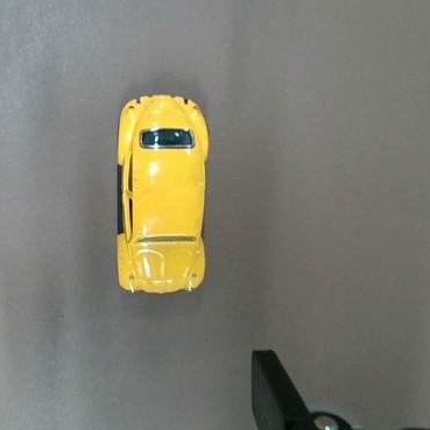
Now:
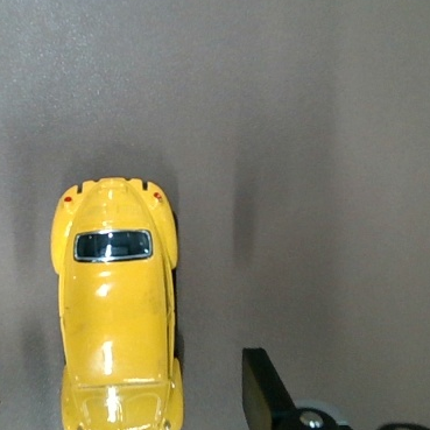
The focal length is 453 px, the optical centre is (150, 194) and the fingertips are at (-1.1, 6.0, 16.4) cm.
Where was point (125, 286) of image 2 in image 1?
[174, 165]
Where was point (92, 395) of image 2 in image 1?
[143, 248]
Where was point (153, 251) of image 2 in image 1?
[194, 143]
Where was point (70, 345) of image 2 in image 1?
[132, 209]
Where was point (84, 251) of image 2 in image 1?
[146, 141]
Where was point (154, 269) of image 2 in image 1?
[195, 156]
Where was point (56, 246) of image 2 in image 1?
[122, 140]
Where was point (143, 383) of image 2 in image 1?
[181, 240]
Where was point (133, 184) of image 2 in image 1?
[177, 100]
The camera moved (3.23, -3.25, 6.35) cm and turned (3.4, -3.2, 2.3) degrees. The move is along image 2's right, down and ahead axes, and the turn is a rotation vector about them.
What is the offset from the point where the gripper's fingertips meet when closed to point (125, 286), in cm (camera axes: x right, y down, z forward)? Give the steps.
Match in image 1: (174, 165)
Lens distortion: small
Corrected for the turn = (174, 165) rotated by (-3.4, 3.2, -2.3) degrees = (199, 190)
Parallax in y = 190 - 286 = -96 px
Pixels from centre = 190 - 194 = -4 px
Depth = (focal length * move down - pixels from centre * move ahead) / parallax = (453 * (-3.25) - (-4) * 6.35) / (-96) = (-1472.25 - (-25.4)) / (-96) = -1446.85 / (-96) = 15.1 cm
Right of the camera = (x - centre x) * depth / focal length = (125 - 150) * 15.1 / 453 = -0.8 cm
Down from the camera = (y - centre y) * depth / focal length = (286 - 194) * 15.1 / 453 = 3.1 cm
Offset = (right, down, depth) - fingertips = (-0.8, 3.1, 15.1) - (-1.1, 6.0, 16.4) = (0.3, -2.9, -1.3) cm
Between the fingers? no
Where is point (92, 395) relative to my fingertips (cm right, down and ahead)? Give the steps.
Match in image 1: (143, 248)
Lens distortion: small
Corrected for the turn = (143, 248) rotated by (-3.4, 3.2, -2.3) degrees = (171, 275)
Parallax in y = 275 - 395 = -120 px
Pixels from centre = 275 - 194 = 81 px
Depth = (focal length * move down - pixels from centre * move ahead) / parallax = (453 * (-3.25) - 81 * 6.35) / (-120) = (-1472.25 - 514.35) / (-120) = -1986.6 / (-120) = 16.6 cm
Right of the camera = (x - centre x) * depth / focal length = (92 - 150) * 16.6 / 453 = -2.1 cm
Down from the camera = (y - centre y) * depth / focal length = (395 - 194) * 16.6 / 453 = 7.4 cm
Offset = (right, down, depth) - fingertips = (-2.1, 7.4, 16.6) - (-1.1, 6.0, 16.4) = (-1.0, 1.4, 0.2) cm
Between the fingers? maybe
